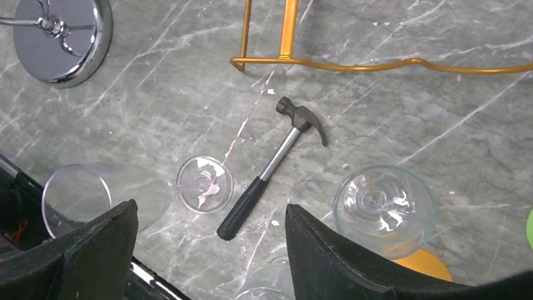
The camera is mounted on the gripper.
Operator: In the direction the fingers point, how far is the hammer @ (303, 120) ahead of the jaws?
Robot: about 185 millimeters
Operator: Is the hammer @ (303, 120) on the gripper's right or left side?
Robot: right
